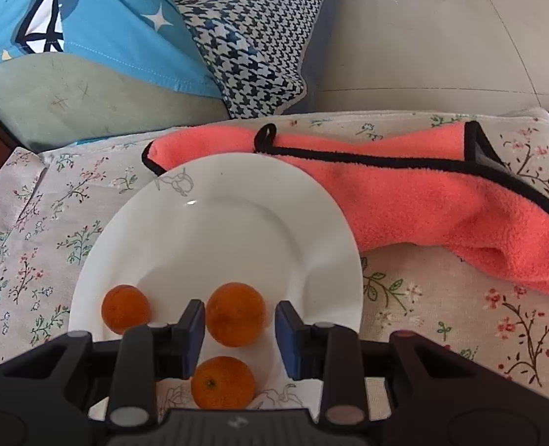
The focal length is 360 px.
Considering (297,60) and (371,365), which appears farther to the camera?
(297,60)

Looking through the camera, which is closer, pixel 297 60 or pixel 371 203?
pixel 371 203

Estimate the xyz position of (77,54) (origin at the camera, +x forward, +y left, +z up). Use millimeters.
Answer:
(285, 183, 162)

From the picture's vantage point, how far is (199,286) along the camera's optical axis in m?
0.225

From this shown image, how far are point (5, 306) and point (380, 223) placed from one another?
345mm

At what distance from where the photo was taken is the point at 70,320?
0.770 ft

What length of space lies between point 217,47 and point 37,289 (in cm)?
31.5

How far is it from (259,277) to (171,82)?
21.4cm

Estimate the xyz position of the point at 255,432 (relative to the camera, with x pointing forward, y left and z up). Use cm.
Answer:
(5.3, 0.2, -3.4)

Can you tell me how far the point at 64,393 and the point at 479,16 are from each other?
1.188m

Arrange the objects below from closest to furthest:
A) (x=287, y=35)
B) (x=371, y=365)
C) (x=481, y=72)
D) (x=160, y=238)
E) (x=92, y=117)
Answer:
1. (x=371, y=365)
2. (x=160, y=238)
3. (x=92, y=117)
4. (x=287, y=35)
5. (x=481, y=72)

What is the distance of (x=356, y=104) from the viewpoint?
2.516ft

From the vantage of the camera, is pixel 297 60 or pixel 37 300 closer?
pixel 37 300

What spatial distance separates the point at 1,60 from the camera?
0.985 feet

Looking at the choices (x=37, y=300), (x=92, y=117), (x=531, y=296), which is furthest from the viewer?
(x=92, y=117)

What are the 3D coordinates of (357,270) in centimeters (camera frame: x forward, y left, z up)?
(18.0, -4.2, -2.3)

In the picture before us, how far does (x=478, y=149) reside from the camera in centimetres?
19.2

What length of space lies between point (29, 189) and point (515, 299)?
501mm

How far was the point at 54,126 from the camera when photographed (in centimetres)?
39.6

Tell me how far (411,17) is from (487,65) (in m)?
0.315

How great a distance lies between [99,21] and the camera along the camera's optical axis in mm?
256

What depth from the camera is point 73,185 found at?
0.363 meters

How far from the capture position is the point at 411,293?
193 millimetres
